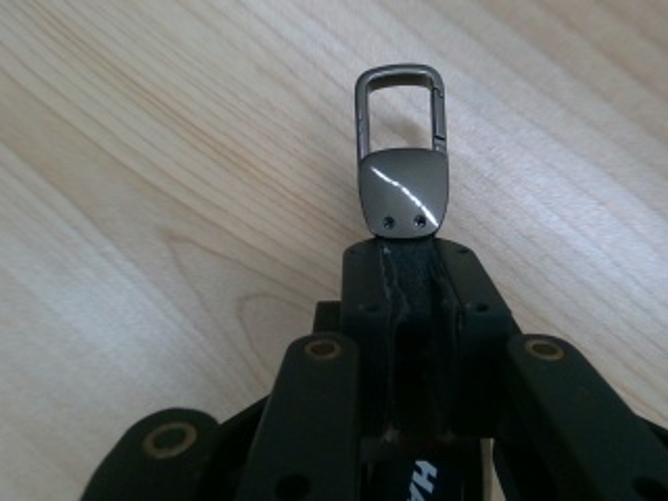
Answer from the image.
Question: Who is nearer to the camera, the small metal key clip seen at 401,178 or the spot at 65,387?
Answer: The small metal key clip seen at 401,178.

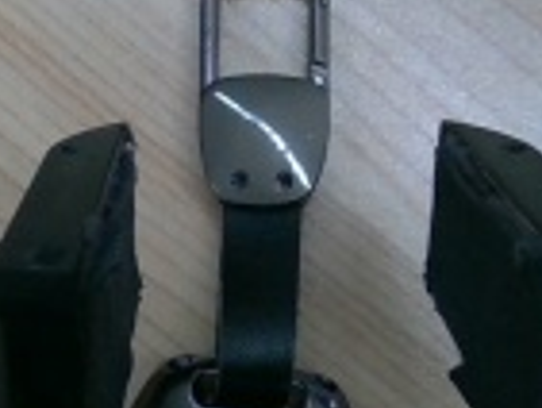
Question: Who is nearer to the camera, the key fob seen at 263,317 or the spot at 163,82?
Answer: The key fob seen at 263,317.

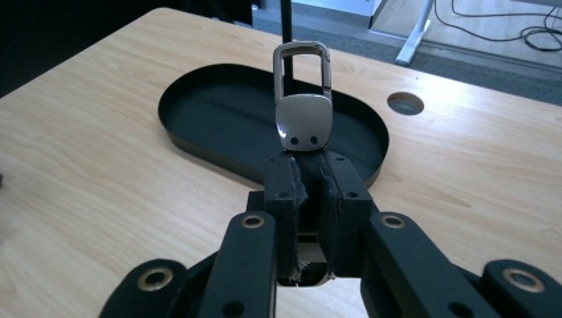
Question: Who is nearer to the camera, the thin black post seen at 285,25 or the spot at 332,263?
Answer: The spot at 332,263.

